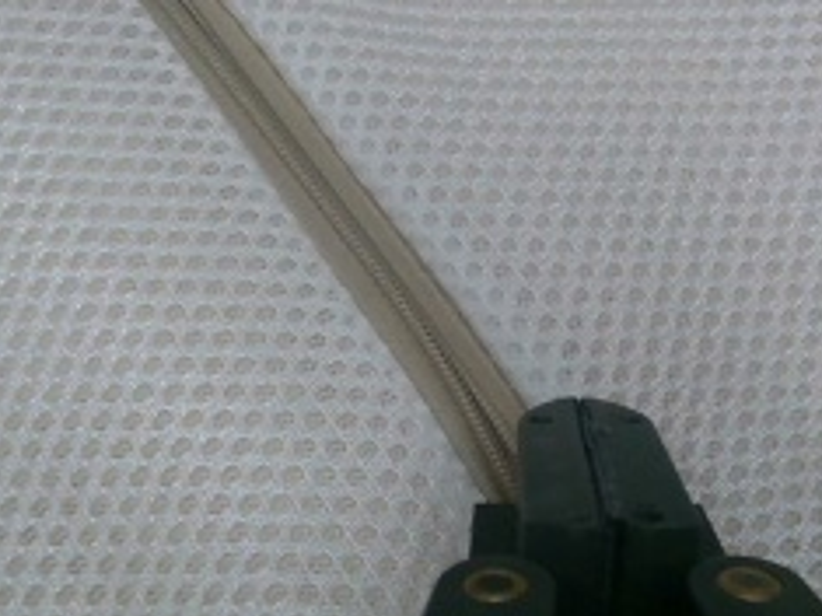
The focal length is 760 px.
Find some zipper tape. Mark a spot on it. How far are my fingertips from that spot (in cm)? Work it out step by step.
Where the fingertips would meet: at (573, 463), depth: about 11.2 cm
Zipper tape: at (351, 229), depth: about 12.1 cm
Ahead = object depth - fingertip depth = 12.1 - 11.2 = 0.9 cm
Right of the fingertips: about -3.4 cm
Down from the fingertips: about -3.7 cm
Distance = sqrt(ahead^2 + right^2 + down^2) = sqrt(0.9^2 + (-3.4)^2 + (-3.7)^2) = 5.1 cm
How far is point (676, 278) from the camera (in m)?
0.119
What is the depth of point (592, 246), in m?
0.121
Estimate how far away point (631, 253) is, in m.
0.120
